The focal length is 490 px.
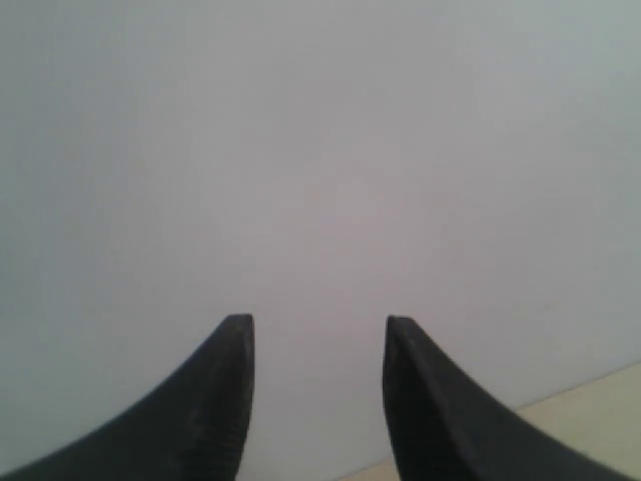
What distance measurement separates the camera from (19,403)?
66.0cm

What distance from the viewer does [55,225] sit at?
0.63 m

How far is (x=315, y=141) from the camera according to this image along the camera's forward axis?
61.5 cm

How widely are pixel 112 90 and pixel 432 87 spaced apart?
1.288 ft

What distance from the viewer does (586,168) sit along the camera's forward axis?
24.52 inches

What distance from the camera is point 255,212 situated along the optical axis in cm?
62.6

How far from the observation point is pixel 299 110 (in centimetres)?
61.2

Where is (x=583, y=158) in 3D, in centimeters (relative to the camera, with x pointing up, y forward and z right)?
(7.4, 62.1, 33.1)

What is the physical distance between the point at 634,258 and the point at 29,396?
80.6 centimetres

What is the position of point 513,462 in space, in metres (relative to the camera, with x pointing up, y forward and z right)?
(-0.031, 0.063, 0.025)

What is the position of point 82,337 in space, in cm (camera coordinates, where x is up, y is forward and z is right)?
(-15.5, 64.8, -30.7)

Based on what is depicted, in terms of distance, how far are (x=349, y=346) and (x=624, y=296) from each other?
36.0cm

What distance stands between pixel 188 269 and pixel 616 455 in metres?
0.53

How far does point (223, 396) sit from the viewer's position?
8.8 cm

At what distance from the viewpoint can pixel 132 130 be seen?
24.25 inches

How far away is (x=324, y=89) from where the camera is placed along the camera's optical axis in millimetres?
609

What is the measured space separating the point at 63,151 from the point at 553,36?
24.24 inches

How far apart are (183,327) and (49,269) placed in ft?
0.61
